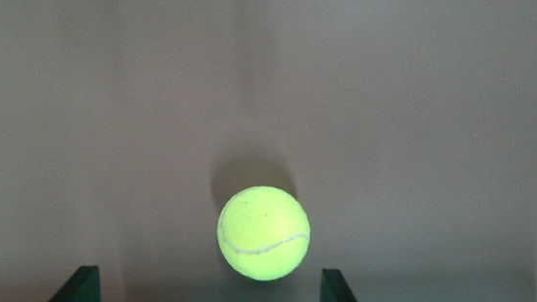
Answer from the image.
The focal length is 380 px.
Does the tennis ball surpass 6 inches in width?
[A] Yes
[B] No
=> [B] No
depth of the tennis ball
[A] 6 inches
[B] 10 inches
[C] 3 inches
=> [B] 10 inches
